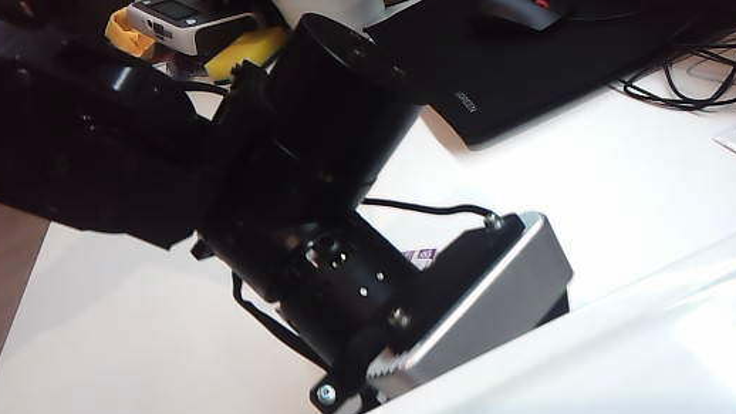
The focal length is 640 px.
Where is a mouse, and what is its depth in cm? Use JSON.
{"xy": [506, 7], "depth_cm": 65.0}
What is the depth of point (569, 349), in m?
0.140
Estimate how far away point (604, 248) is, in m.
0.401
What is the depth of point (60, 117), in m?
0.233
